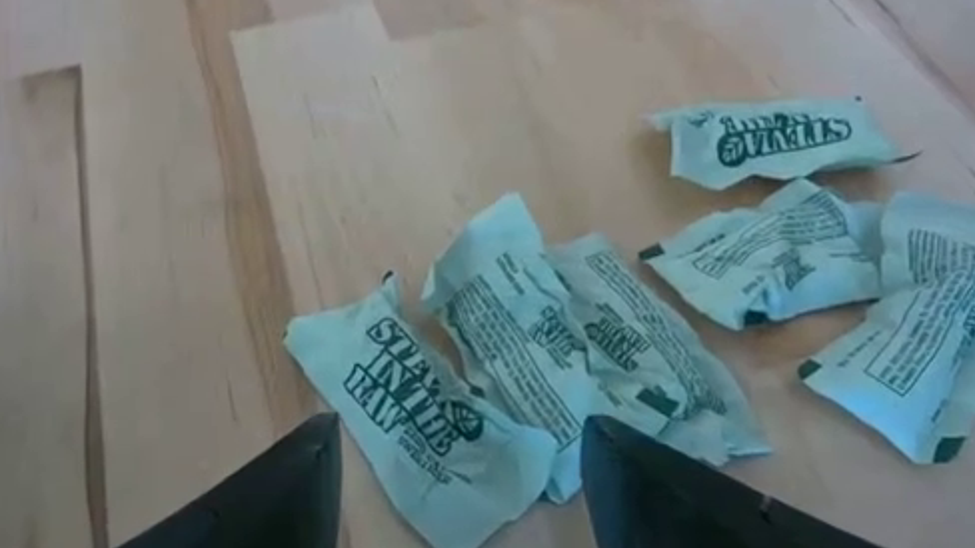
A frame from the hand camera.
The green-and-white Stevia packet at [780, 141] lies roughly 11.1 centimetres from the fingertips.
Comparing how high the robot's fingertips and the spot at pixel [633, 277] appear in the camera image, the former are lower.
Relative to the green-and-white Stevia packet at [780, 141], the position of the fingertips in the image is lower.
